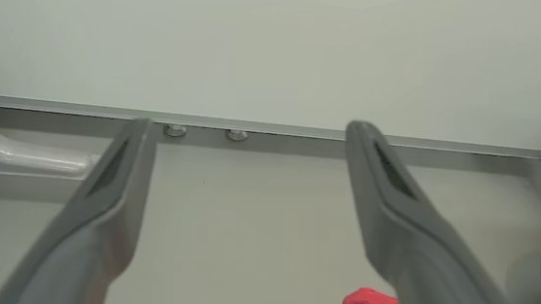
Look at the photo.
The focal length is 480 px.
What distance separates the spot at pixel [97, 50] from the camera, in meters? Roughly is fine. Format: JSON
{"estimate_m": 0.63}
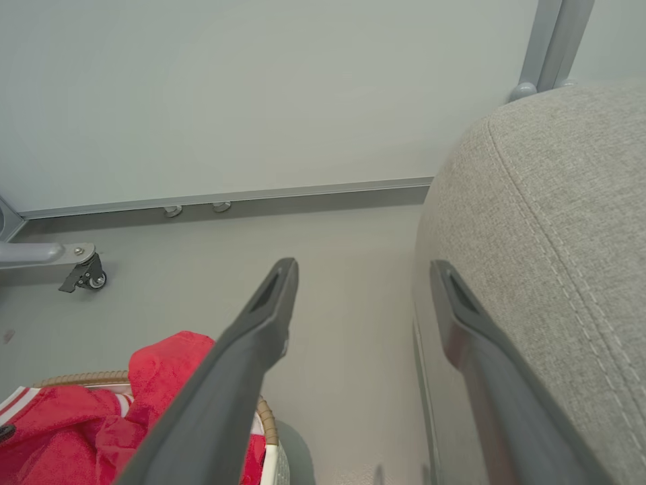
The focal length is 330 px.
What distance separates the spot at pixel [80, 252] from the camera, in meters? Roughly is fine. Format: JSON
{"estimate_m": 0.59}
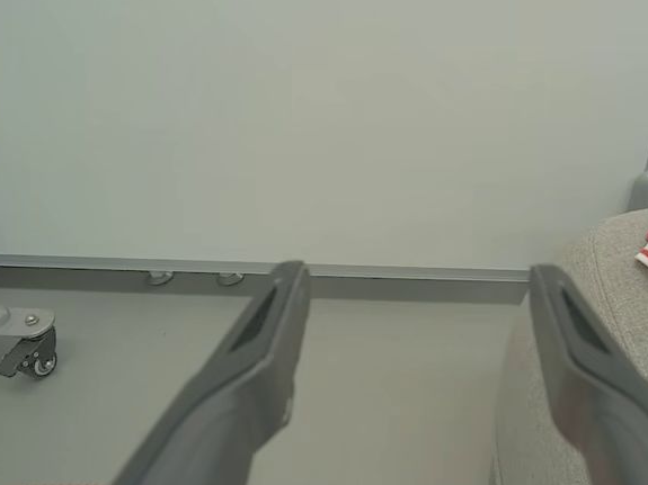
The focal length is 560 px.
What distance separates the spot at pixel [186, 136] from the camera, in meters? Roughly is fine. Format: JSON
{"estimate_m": 0.68}
